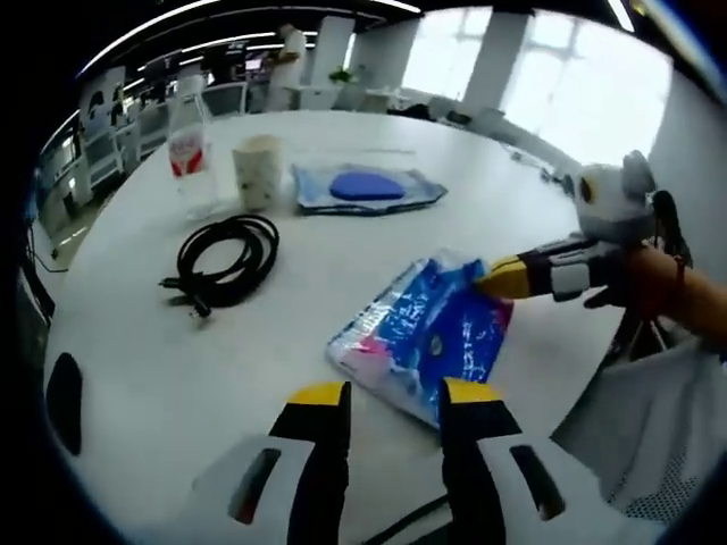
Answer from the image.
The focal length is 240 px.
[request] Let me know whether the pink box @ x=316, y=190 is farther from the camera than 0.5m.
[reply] not in the image
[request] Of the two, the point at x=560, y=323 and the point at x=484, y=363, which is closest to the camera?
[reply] point at x=484, y=363
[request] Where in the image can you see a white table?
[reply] x=341, y=125
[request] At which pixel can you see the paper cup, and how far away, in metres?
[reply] x=259, y=170, 0.214m
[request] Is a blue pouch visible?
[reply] yep
